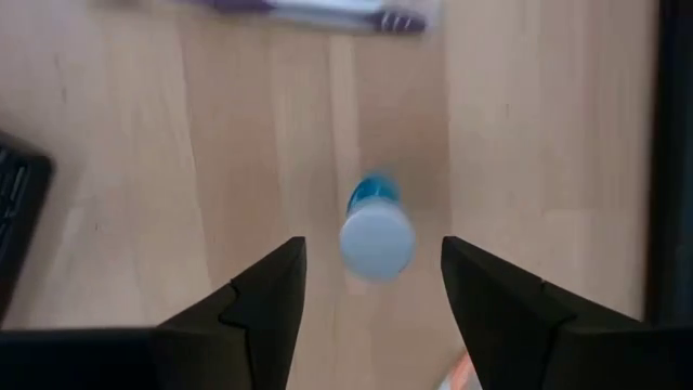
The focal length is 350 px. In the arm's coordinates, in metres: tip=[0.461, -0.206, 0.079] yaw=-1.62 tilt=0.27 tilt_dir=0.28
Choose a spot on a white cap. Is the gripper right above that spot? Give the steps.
White cap: pixel (376, 236)
Where the gripper would land: (378, 252)
Error right in the picture ≈ 0.000 m
Error up in the picture ≈ 0.006 m
Picture right, in the arm's axes = (cos(yaw), sin(yaw)) = (cos(-1.62), sin(-1.62)) = (-0.049, -0.999)
Picture up, in the arm's axes = (-sin(yaw), cos(yaw)) = (0.999, -0.049)
Move = error right × picture right + error up × picture up = 0.000 × (-0.049, -0.999) + 0.006 × (0.999, -0.049) = (0.006, 0.000) m
Goal = tip + move = (0.461, -0.206) + (0.006, 0.000) = (0.467, -0.206) m
Length of the move = √(0.006² + 0.000²) = 0.006 m
Lined up (within 0.02 m)? 0.006 < 0.02, so yes
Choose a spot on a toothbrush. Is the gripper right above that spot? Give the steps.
Toothbrush: pixel (342, 16)
Where the gripper would land: (378, 252)
Error right in the picture ≈ -0.019 m
Error up in the picture ≈ 0.100 m
Picture right, in the arm's axes = (cos(yaw), sin(yaw)) = (cos(-1.62), sin(-1.62)) = (-0.049, -0.999)
Picture up, in the arm's axes = (-sin(yaw), cos(yaw)) = (0.999, -0.049)
Move = error right × picture right + error up × picture up = -0.019 × (-0.049, -0.999) + 0.100 × (0.999, -0.049) = (0.101, 0.014) m
Goal = tip + move = (0.461, -0.206) + (0.101, 0.014) = (0.562, -0.192) m
Length of the move = √(0.101² + 0.014²) = 0.102 m
Lined up (within 0.02 m)? 0.102 ≥ 0.02, so no
